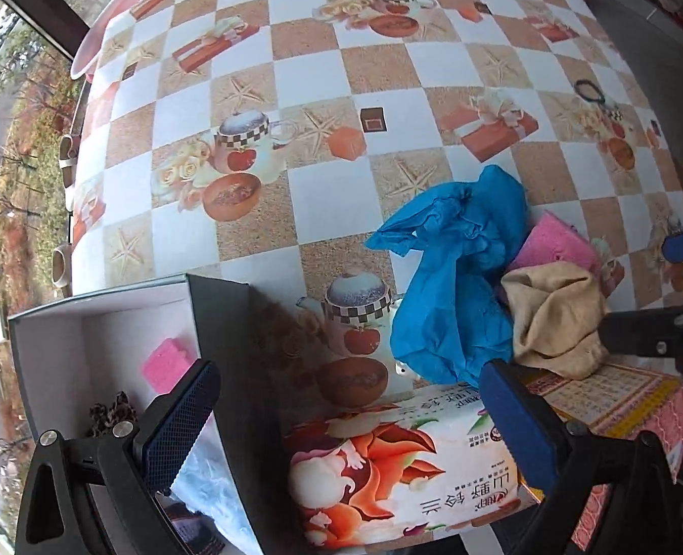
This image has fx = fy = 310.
From where the picture was taken, the point at [377, 459] is about 6.2 in away.
The Euclidean distance from the box @ [103, 332] to the point at [299, 172] measures 9.3 in.
From the viewpoint of this photo, the box @ [103, 332] is 9.0 in away.
The distance between the lens and the point at [299, 172] is 9.2 in.
The range from the camera to the floral tissue pack @ [397, 469] is 6.2 in.
The direct distance between the floral tissue pack @ [397, 469] and the point at [354, 350] works out to 3.7 in.
The point at [357, 286] sits 9.0 in from the camera.
